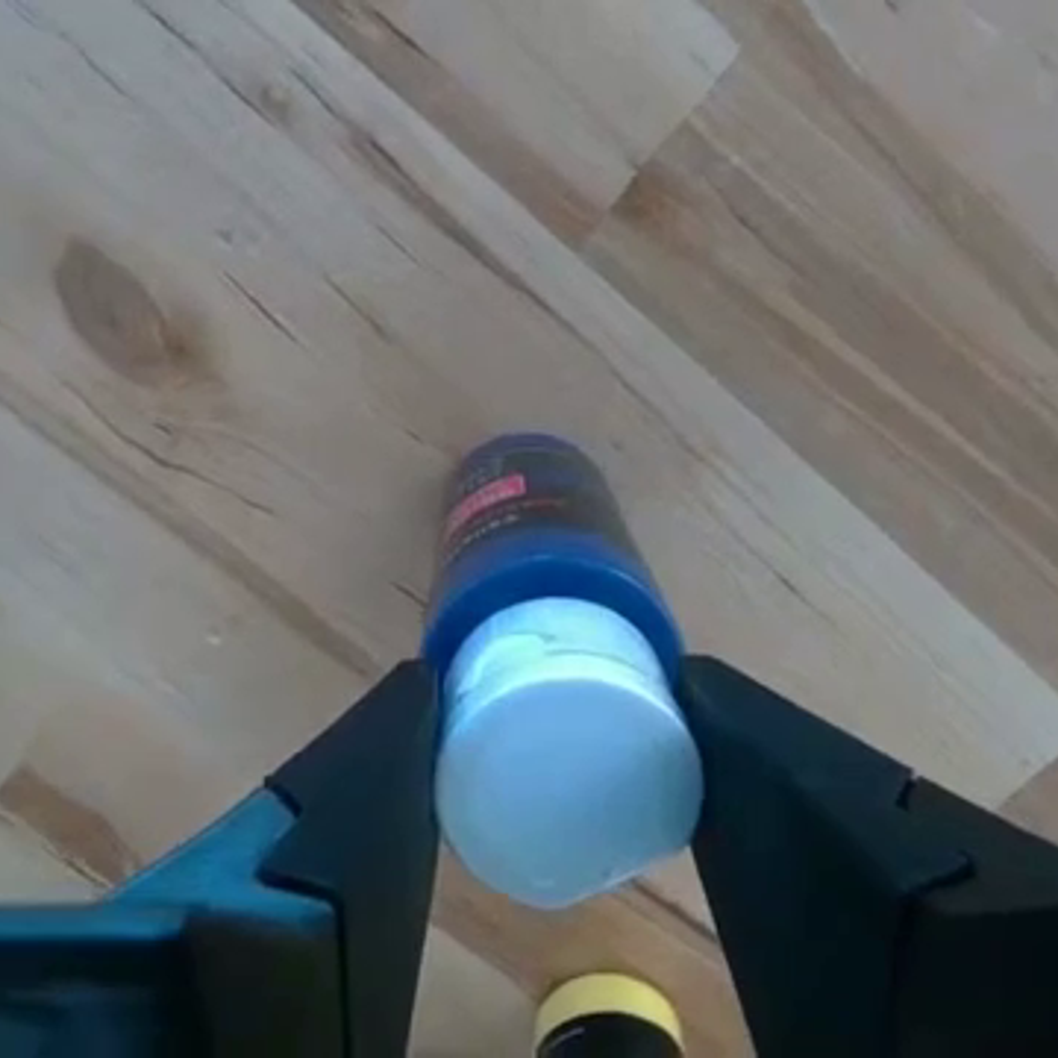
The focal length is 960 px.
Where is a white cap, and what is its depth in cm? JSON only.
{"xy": [568, 768], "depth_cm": 9.4}
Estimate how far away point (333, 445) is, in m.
0.189
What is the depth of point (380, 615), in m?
0.199
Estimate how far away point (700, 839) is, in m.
0.093
